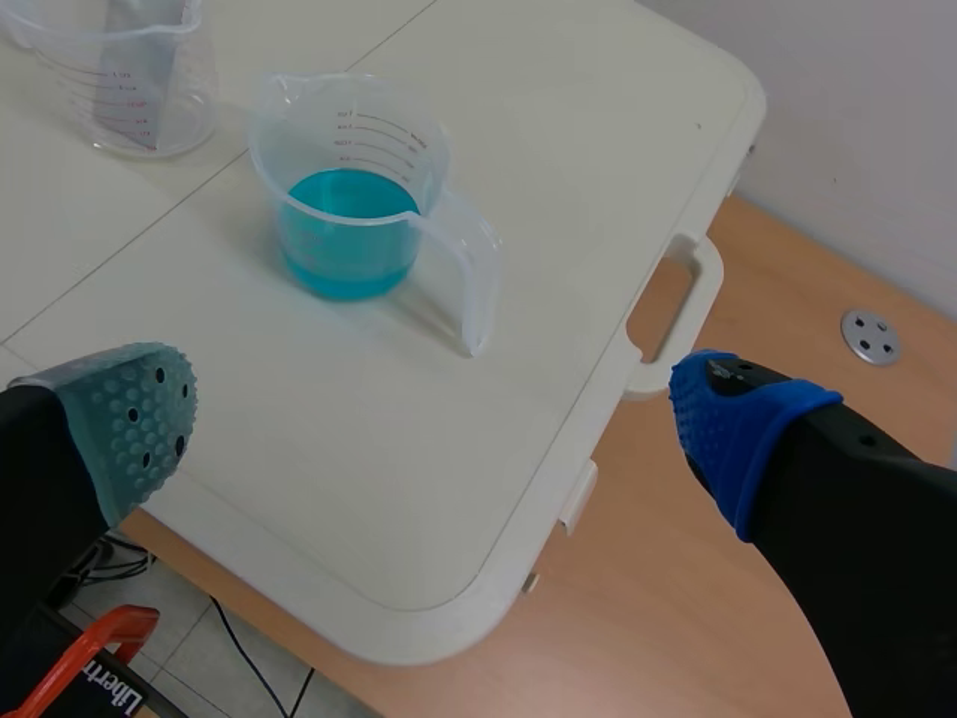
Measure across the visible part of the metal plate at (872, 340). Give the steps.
Physical size ≈ 8.1 cm
Edge pixels: (847, 313), (894, 360)
Size in pixels = sqrt((894 - 847)^2 + (360 - 313)^2) = 66 px
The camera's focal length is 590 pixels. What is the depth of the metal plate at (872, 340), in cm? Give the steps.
Distance = focal length * physical size / size in pixels = 590 * 8.1 / 66 = 72.4 cm
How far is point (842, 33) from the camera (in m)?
0.59
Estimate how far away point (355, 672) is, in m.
0.42
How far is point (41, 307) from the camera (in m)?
0.29
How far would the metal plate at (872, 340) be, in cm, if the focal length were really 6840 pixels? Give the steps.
Distance = focal length * physical size / size in pixels = 6840 * 8.1 / 66 = 839.5 cm
